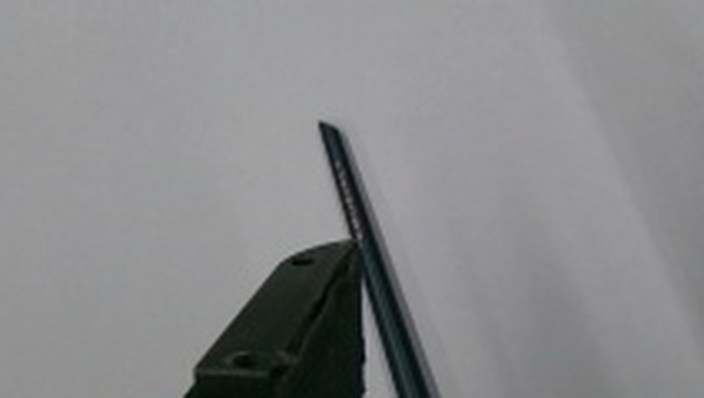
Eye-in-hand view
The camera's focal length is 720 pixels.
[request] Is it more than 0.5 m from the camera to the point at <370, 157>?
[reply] no
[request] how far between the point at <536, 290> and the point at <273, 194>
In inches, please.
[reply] 3.0 in
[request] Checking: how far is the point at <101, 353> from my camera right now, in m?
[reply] 0.197 m
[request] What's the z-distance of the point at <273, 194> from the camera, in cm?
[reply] 20.4 cm
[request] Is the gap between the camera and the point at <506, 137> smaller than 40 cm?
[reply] yes
